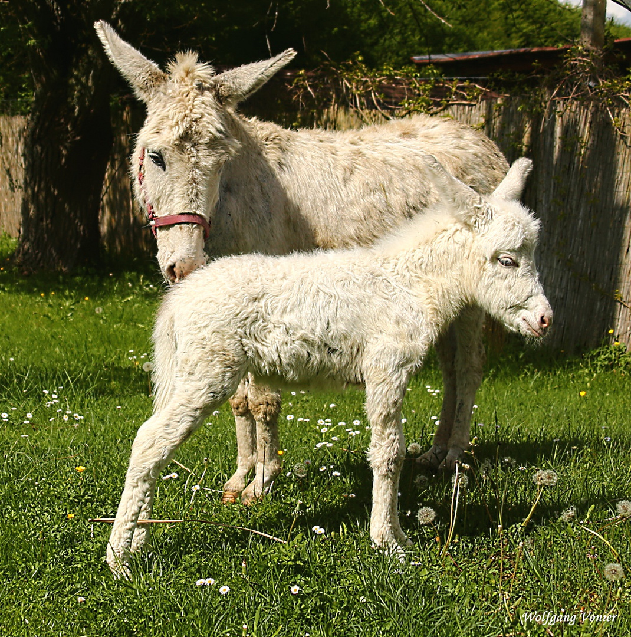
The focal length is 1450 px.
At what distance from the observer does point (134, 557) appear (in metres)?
6.46

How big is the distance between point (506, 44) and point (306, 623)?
45.6 m

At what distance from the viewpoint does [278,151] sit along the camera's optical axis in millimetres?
9586

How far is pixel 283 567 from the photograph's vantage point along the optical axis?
6.43m

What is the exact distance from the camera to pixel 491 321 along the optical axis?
506 inches

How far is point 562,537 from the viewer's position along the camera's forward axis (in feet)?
23.4

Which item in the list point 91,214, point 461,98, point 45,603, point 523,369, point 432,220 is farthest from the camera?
point 91,214

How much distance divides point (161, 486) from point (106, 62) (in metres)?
13.6

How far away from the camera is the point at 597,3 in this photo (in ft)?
62.9

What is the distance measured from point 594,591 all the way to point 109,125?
56.2ft

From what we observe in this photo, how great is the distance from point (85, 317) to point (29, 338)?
2487mm

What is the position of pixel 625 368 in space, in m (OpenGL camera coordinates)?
(3.35, -0.54, -15.60)

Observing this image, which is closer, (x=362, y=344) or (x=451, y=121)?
(x=362, y=344)

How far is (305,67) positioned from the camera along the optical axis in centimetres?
3139

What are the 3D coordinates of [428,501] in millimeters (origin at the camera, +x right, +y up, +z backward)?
(646, -1047, -8266)

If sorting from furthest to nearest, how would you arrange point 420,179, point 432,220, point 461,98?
1. point 461,98
2. point 420,179
3. point 432,220

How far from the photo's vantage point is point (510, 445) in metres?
9.98

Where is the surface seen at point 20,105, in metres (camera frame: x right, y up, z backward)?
(-6.11, 4.41, -29.91)

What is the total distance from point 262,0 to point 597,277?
14782 millimetres

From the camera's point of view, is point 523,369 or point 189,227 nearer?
point 189,227

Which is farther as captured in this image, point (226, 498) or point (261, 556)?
point (226, 498)

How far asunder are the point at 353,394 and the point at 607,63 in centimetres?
1281

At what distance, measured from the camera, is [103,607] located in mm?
5953
